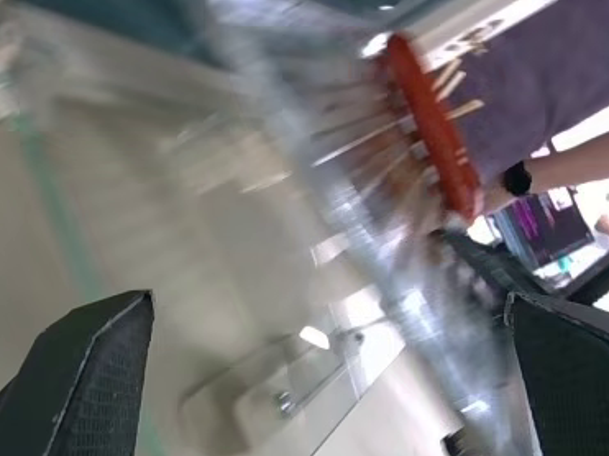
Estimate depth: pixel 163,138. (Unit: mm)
270

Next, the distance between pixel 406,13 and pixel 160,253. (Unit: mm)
221

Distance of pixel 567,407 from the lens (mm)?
83

